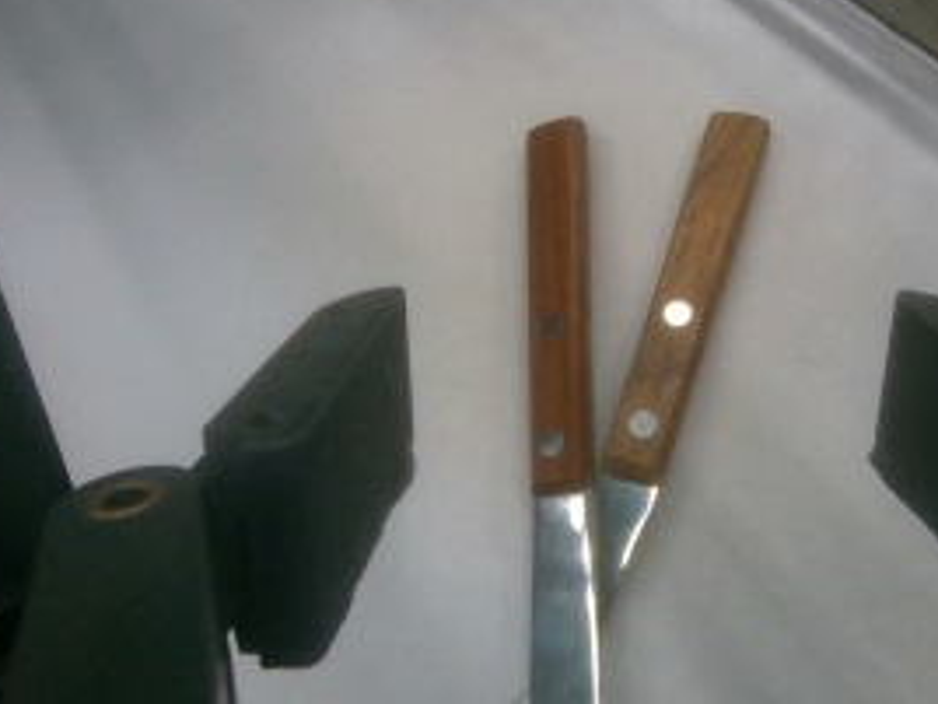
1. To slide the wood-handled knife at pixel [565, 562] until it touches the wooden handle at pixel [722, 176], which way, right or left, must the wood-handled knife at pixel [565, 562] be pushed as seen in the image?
right
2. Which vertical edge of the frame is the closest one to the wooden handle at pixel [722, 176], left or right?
right
